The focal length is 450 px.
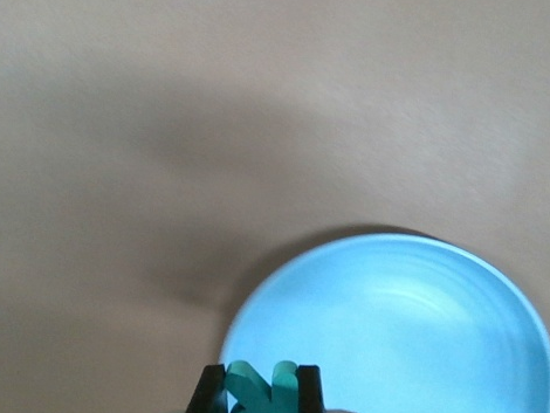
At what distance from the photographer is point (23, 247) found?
29.2 centimetres

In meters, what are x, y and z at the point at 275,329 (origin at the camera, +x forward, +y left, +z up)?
(0.274, 0.000, -0.075)

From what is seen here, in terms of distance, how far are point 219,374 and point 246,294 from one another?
0.438 feet

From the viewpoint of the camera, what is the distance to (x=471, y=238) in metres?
0.265

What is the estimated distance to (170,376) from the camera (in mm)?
295

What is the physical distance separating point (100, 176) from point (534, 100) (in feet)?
0.847

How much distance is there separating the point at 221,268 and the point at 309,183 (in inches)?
2.99

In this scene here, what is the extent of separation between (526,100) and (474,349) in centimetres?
15.0

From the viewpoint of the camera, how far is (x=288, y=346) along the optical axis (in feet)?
0.910

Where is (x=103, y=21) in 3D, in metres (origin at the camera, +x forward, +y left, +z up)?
(0.267, 0.099, 0.107)

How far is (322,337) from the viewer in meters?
0.277

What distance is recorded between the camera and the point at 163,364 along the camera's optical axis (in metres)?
0.295

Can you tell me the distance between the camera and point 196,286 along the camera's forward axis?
0.285 metres

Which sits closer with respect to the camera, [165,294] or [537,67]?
[537,67]

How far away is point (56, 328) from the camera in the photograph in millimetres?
298

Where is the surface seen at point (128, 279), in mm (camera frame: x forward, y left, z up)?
(288, 93, -46)

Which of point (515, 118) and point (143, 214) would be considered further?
point (143, 214)

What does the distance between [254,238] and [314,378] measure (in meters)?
0.139

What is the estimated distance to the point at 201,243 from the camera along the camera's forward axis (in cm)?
28.1

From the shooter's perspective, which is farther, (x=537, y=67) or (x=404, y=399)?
(x=404, y=399)

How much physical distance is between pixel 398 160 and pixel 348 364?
12.9 centimetres
